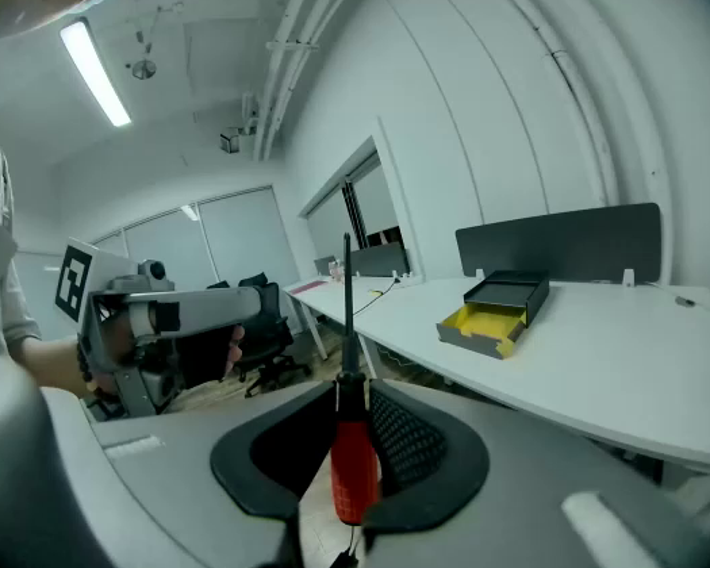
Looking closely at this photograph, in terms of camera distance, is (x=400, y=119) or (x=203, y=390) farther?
(x=203, y=390)

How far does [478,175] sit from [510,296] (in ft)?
2.09

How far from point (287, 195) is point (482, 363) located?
3.34 meters

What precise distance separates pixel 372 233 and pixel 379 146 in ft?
2.82

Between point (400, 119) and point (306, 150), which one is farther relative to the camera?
point (306, 150)

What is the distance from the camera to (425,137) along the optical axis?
943 millimetres

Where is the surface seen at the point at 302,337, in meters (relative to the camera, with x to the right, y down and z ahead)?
(-0.741, 0.755, 2.774)

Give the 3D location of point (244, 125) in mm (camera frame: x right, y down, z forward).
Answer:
(-1738, -2493, 2466)

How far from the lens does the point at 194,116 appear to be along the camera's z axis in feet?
6.89

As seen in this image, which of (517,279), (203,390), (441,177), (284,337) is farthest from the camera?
(203,390)

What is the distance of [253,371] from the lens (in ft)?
7.05

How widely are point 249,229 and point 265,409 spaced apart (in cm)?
323.4

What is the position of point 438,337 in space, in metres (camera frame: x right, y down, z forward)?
(0.242, 0.154, 0.555)

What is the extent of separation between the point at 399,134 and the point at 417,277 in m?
0.89

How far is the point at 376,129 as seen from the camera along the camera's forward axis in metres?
1.17

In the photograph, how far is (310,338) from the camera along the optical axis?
2.66 meters

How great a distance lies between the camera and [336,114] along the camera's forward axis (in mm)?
1483

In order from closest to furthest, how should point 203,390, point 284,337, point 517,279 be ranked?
point 517,279, point 284,337, point 203,390

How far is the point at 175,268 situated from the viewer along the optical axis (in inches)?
89.81

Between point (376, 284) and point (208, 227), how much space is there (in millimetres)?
2632

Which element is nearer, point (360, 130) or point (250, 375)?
point (360, 130)

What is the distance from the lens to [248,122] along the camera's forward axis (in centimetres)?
208.8

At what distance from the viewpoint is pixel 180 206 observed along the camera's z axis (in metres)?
2.26
